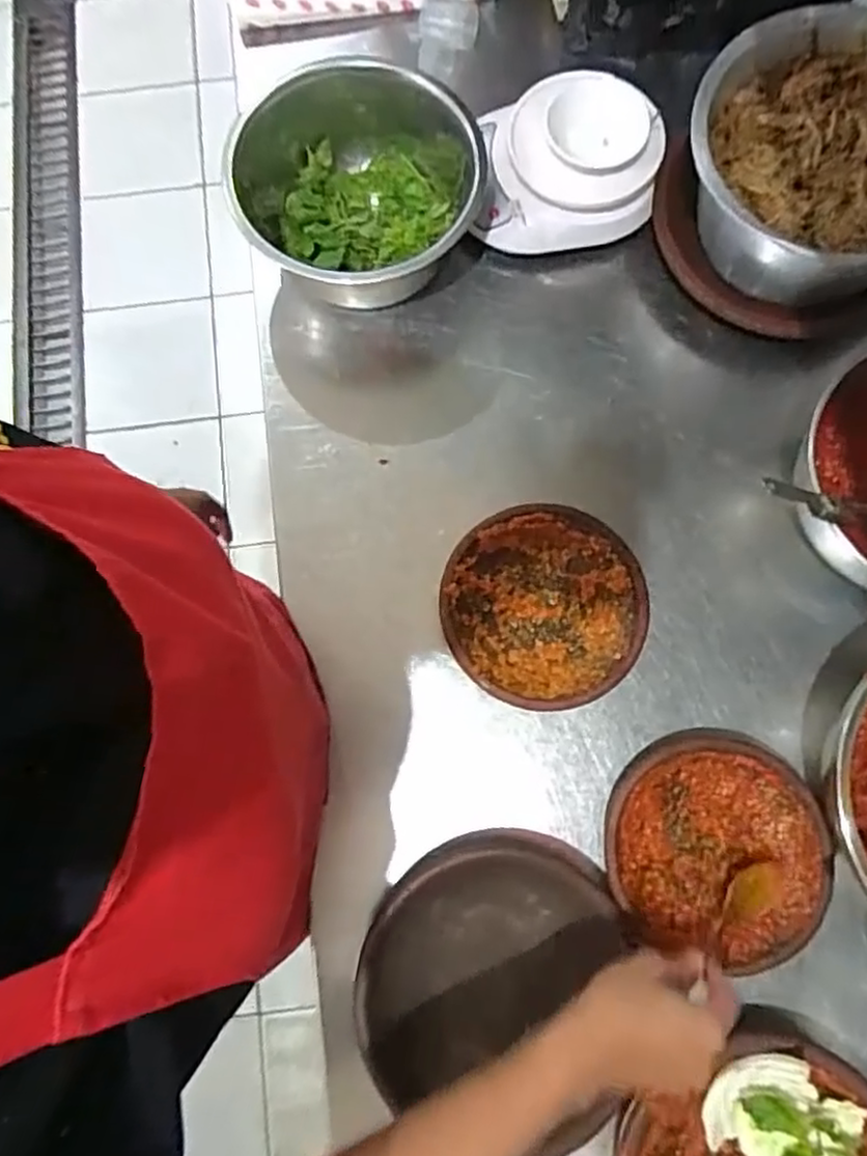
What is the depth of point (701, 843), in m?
0.53
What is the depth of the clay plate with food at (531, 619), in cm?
58.6
